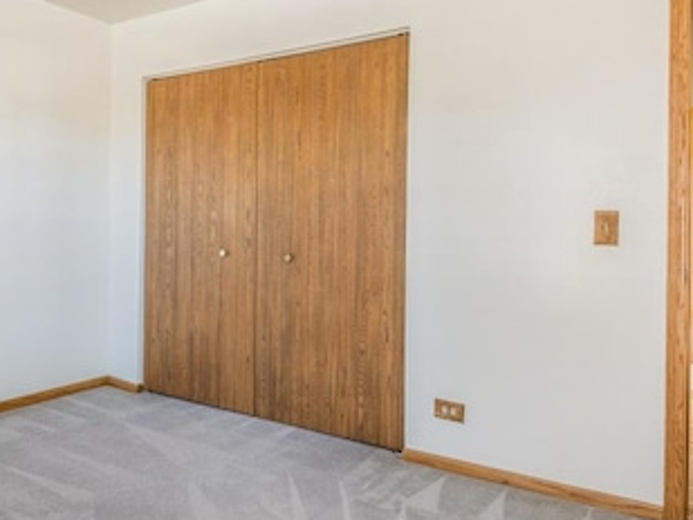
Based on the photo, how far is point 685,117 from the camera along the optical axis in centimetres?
249

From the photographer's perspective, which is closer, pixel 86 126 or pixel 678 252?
pixel 678 252

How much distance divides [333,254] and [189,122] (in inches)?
51.4

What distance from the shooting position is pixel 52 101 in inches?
147

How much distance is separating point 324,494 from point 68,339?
7.06 ft

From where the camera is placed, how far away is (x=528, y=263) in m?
2.79

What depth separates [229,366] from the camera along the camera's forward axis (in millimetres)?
3661

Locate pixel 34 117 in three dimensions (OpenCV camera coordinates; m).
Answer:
(-1.87, -0.85, 3.62)

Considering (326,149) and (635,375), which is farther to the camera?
(326,149)

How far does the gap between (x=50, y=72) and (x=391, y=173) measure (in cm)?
223

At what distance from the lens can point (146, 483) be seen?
8.62 ft

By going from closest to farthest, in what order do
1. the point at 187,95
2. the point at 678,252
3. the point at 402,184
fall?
1. the point at 678,252
2. the point at 402,184
3. the point at 187,95

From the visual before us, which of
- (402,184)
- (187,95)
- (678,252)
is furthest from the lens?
(187,95)

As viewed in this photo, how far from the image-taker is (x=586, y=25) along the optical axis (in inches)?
104

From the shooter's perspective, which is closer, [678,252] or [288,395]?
[678,252]

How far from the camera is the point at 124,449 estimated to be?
118 inches

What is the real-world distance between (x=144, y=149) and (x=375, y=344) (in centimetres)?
201

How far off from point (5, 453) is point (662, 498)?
2798 mm

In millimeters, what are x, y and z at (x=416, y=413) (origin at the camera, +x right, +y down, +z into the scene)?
(308, 718, 3046)

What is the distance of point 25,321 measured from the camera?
11.9ft

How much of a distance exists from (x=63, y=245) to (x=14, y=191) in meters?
0.47

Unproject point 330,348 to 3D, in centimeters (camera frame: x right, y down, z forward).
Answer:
(-10, 46, 330)

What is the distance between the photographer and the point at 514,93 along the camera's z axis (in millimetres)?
2795
